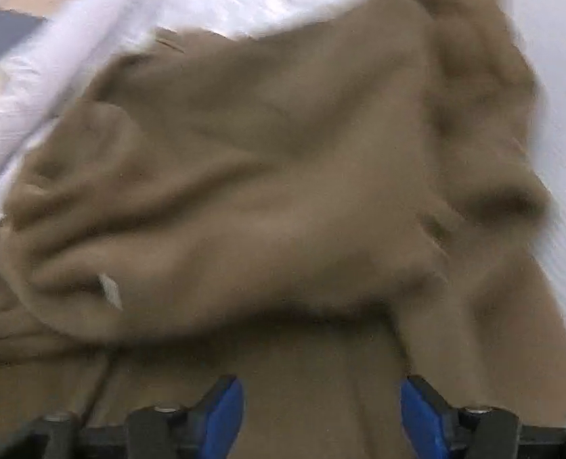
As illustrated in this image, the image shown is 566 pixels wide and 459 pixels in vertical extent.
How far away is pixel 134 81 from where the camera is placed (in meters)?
0.334

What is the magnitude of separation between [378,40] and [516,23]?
0.992ft

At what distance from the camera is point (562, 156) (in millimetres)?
340

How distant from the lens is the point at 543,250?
0.949 feet

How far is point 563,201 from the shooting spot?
12.20 inches

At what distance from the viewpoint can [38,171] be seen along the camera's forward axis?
0.304 meters

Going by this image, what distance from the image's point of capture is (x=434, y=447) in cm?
9.0

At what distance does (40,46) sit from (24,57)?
28 millimetres

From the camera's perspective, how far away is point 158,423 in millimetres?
89

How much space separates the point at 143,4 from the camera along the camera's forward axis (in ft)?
2.509

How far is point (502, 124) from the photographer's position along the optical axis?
32.4 centimetres

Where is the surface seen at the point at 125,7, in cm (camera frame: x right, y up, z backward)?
(-26.1, 36.6, -73.9)

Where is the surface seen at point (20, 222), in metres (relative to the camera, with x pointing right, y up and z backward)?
(-0.162, 0.007, -0.280)

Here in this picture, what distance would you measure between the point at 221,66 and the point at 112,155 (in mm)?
95

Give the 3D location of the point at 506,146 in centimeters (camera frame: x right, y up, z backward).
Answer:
(14.6, 5.7, -30.6)
